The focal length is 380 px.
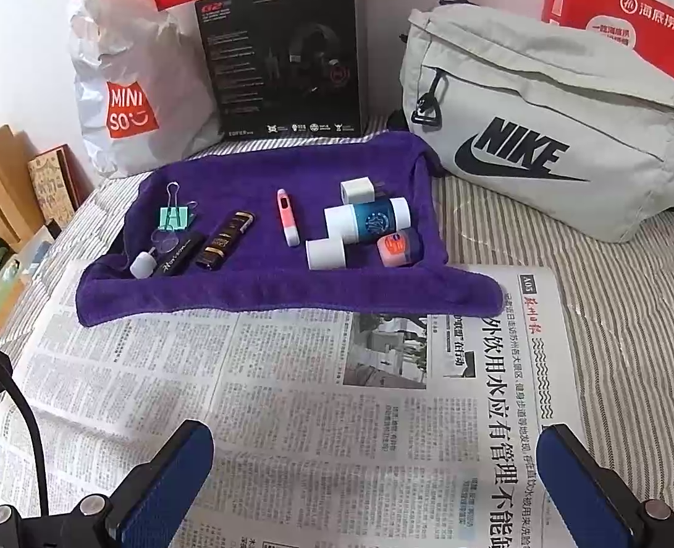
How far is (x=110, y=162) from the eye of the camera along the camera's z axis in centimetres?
51.5

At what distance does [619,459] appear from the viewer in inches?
7.47

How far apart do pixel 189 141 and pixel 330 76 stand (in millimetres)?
229

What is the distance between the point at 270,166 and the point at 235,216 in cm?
8.9

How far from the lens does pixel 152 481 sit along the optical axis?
0.238 ft

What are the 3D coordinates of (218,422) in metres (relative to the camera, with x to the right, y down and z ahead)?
(-0.089, 0.105, 0.254)

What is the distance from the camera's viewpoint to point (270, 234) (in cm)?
38.2

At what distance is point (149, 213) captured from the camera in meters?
0.412

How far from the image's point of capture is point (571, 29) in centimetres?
28.8

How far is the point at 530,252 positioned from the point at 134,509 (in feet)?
1.207

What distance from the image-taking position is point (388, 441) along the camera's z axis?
23.1 centimetres

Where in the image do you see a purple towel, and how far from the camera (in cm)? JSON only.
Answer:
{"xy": [257, 291], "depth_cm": 30.4}

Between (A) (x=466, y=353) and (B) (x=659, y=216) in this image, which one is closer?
(A) (x=466, y=353)

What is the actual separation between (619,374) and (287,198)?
362 millimetres

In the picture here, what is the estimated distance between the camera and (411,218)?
14.23 inches

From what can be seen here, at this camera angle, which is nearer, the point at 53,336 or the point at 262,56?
the point at 53,336

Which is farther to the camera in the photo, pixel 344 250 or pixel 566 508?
pixel 344 250

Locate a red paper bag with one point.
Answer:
(634, 24)

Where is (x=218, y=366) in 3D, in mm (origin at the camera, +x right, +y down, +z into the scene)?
(-96, 72, 288)
